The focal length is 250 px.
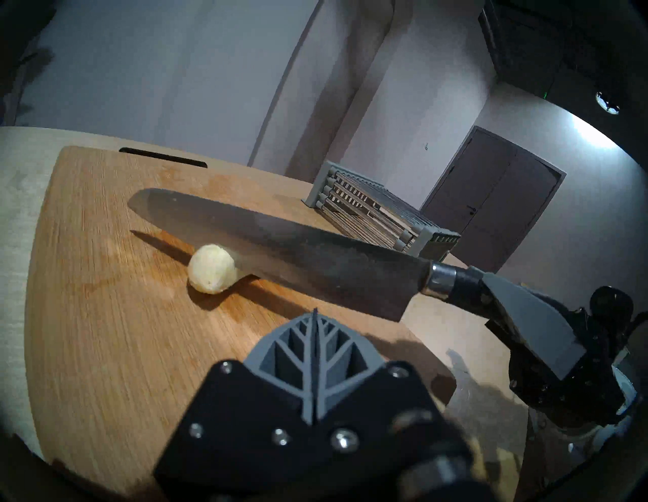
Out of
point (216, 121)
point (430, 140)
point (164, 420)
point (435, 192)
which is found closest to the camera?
point (164, 420)

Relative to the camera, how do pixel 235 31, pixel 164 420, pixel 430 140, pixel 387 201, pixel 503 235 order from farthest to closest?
pixel 503 235
pixel 430 140
pixel 235 31
pixel 387 201
pixel 164 420

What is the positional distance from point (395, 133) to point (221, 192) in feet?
7.75

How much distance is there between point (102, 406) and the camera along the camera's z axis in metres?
0.07

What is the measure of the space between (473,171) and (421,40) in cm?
259.0

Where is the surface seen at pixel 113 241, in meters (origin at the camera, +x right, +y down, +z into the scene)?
(-0.134, -0.005, 0.144)

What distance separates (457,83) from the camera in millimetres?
2770

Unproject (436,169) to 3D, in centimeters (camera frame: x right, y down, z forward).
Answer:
(188.1, -127.2, 377.6)

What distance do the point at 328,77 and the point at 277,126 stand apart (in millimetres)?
533

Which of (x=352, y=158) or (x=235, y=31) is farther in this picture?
(x=352, y=158)

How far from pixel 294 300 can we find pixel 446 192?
4.45 meters

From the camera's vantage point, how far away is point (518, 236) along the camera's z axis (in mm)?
3257

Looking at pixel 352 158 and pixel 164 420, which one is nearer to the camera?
pixel 164 420

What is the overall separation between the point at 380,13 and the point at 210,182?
221.2 cm

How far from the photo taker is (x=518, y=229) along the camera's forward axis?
3252 millimetres

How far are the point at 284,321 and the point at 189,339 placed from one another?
2.41 inches

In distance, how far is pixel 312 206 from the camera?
1.519ft

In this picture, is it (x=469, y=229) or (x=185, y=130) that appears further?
(x=469, y=229)

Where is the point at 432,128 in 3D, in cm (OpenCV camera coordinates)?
(149.2, -157.5, 302.8)

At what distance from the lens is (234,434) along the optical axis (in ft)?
0.18

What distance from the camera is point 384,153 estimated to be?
7.622 feet

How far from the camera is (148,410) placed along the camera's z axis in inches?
3.32

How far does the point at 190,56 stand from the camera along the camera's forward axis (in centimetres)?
101.2
